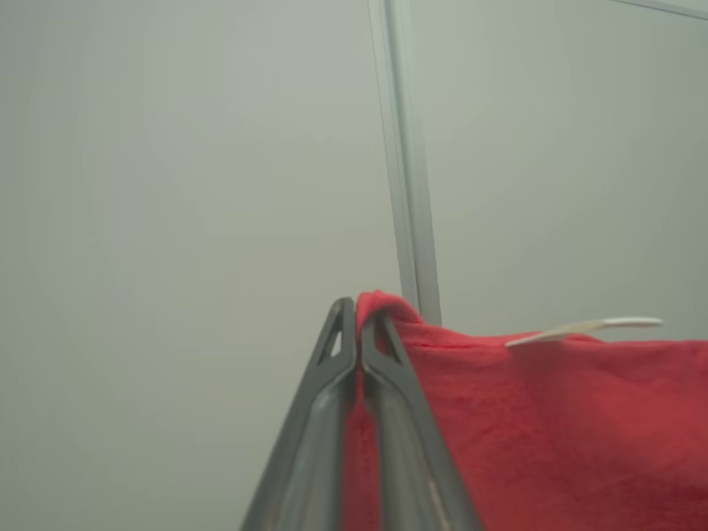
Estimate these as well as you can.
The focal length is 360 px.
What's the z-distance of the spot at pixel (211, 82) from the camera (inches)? The spot at pixel (211, 82) appears at a camera distance of 19.0 inches.
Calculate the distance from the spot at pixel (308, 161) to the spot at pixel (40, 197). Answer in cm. Taking depth into account, the spot at pixel (308, 161) and the spot at pixel (40, 197) are 32.8 centimeters apart.
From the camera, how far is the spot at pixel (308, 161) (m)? The spot at pixel (308, 161) lies at roughly 0.531 meters from the camera.
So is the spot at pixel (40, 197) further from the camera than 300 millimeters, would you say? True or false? true
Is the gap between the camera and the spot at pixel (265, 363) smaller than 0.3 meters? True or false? false
